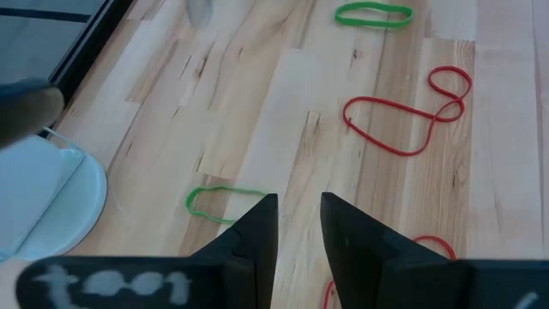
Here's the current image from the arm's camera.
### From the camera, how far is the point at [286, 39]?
The depth is 29.2 cm.

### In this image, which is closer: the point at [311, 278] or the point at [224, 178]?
Should be the point at [311, 278].

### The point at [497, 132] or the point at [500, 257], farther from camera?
My answer is the point at [497, 132].

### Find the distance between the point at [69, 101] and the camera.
The depth is 31.4 cm.

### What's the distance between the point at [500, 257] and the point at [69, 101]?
Approximately 42.6 cm.

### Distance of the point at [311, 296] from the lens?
The depth is 19.3 cm.

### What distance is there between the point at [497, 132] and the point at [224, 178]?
Around 22.2 cm.

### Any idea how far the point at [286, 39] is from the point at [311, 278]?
Around 23.1 cm.

